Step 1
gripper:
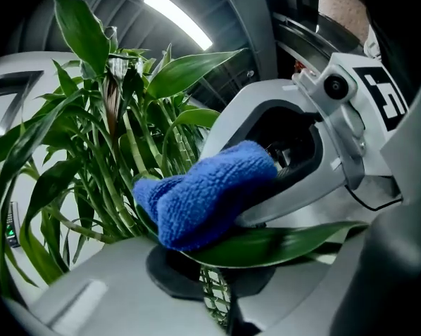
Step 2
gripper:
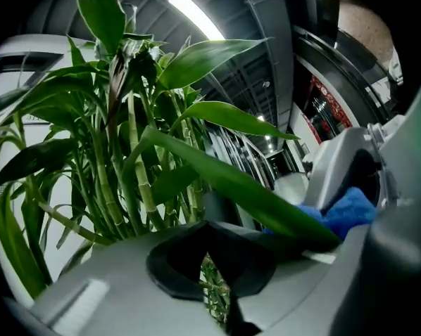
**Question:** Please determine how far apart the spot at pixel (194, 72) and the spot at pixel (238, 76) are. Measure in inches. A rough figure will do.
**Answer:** Around 104 inches.

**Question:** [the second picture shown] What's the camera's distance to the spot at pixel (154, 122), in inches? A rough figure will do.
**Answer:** Roughly 7 inches.

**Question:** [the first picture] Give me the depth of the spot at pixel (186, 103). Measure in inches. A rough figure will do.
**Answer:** Approximately 19 inches.

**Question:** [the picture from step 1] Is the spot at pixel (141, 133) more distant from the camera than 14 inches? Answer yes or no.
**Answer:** No.

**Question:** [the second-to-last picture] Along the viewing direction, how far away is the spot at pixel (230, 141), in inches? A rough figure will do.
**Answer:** 3 inches or so.

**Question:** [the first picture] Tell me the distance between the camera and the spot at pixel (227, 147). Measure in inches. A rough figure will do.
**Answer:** Roughly 3 inches.

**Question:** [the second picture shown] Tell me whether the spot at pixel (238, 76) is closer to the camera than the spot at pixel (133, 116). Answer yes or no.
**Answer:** No.

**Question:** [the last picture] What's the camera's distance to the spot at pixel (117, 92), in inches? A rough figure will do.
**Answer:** The spot at pixel (117, 92) sits about 3 inches away.

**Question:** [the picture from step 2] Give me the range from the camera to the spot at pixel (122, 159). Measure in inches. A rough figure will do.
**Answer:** Estimated at 5 inches.

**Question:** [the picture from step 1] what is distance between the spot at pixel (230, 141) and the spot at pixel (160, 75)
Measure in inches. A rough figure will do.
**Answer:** Looks like 8 inches.

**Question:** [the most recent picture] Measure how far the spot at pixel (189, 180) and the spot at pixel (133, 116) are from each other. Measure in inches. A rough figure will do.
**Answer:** 5 inches

